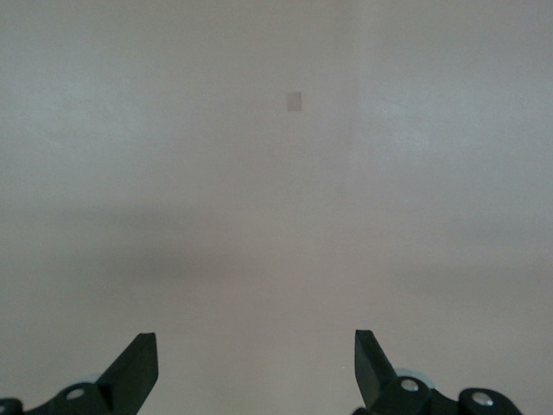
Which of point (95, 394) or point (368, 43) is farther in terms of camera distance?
point (368, 43)

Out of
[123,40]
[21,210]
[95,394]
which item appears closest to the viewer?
[95,394]

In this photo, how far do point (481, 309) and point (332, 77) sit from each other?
48.1 cm

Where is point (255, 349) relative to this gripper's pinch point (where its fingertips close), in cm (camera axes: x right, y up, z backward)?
(-3.3, -18.7, -43.8)

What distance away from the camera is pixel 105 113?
53.8 cm

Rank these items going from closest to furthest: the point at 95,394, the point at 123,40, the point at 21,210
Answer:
the point at 95,394, the point at 123,40, the point at 21,210

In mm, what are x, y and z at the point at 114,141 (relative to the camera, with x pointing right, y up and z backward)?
(-269, 114, -545)

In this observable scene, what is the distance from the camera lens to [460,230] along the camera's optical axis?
570mm

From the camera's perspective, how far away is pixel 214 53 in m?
0.525

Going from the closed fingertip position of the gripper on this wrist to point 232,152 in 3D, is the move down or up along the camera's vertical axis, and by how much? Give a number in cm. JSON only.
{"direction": "up", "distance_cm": 15.8}

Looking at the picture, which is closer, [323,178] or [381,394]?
[381,394]

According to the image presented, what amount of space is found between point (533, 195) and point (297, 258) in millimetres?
413

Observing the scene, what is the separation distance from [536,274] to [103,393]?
0.696 metres

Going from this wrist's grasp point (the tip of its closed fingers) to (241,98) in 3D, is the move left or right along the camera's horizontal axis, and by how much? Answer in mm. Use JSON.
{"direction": "left", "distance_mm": 50}

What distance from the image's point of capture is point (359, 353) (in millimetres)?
141

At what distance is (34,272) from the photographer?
0.578m

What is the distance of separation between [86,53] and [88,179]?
0.199m

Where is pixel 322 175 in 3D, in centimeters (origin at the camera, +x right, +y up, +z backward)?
(7.2, 6.0, -55.5)

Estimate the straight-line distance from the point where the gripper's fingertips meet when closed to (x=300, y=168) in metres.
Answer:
0.414

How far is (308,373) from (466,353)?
290 millimetres

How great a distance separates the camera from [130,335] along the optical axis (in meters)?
0.597

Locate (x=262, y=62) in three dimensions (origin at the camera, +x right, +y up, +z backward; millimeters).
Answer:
(-27, 235, -528)

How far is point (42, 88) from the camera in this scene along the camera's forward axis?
531 millimetres

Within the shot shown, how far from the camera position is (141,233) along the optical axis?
56.8cm

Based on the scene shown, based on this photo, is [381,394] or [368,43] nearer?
[381,394]

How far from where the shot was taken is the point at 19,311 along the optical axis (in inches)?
23.16

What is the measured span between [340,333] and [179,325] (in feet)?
0.942
